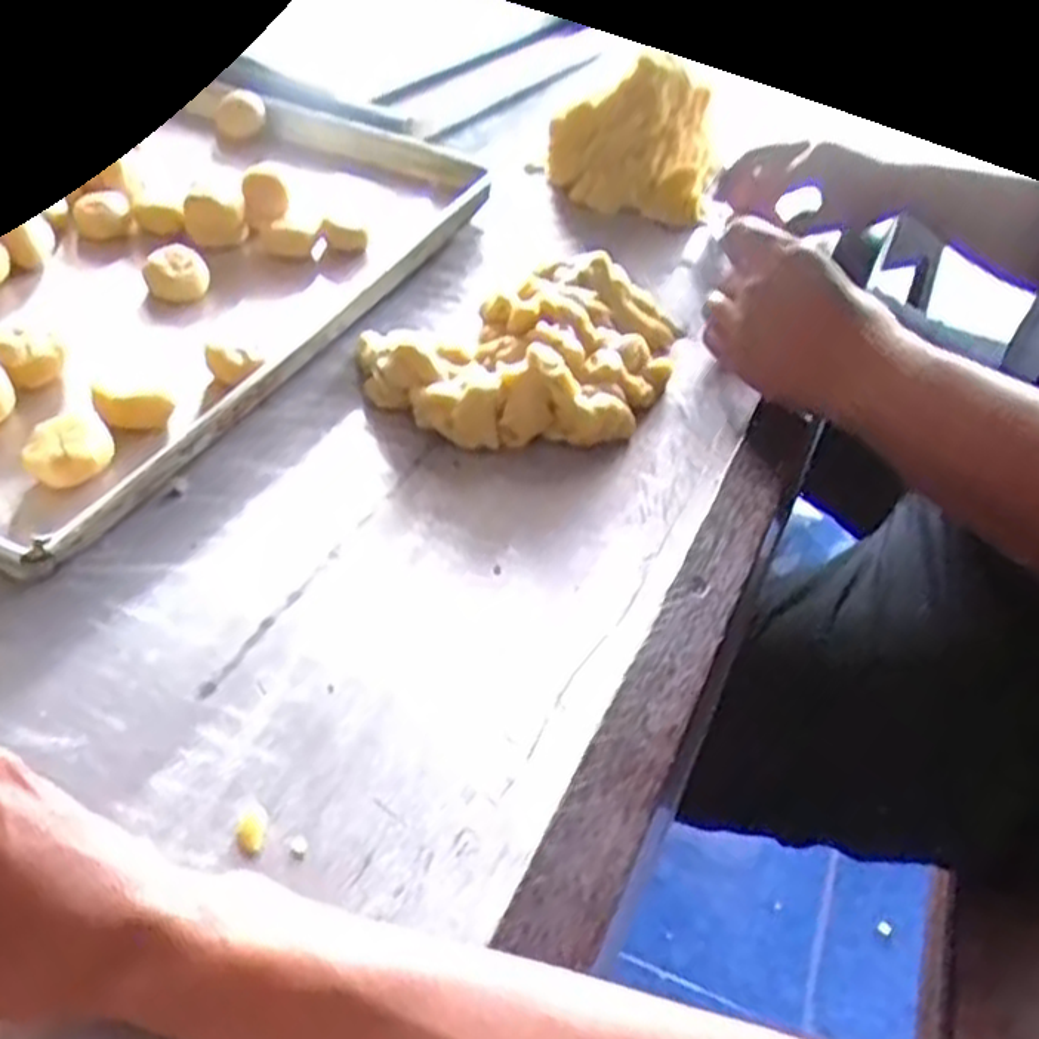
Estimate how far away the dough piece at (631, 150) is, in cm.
78.8
